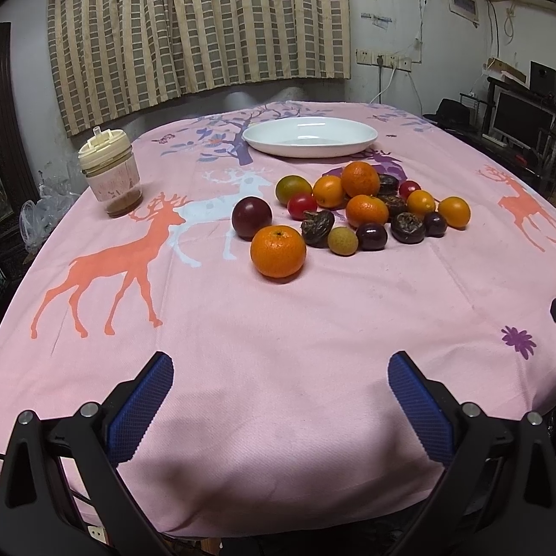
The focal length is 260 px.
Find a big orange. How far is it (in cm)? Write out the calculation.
Pixel: (277, 248)
Edges: (250, 251), (306, 251)
Span in pixels = 306 - 250 = 56 px
True span ≈ 4.4 cm
Depth = focal length * true span / span in pixels = 260 * 4.4 / 56 = 20.4 cm
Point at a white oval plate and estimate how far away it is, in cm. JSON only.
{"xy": [308, 136], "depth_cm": 49.4}
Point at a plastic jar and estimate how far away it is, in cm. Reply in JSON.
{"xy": [106, 157], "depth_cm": 26.5}
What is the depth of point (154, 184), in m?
0.38
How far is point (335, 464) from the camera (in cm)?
10.4
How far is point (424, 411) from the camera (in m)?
0.07
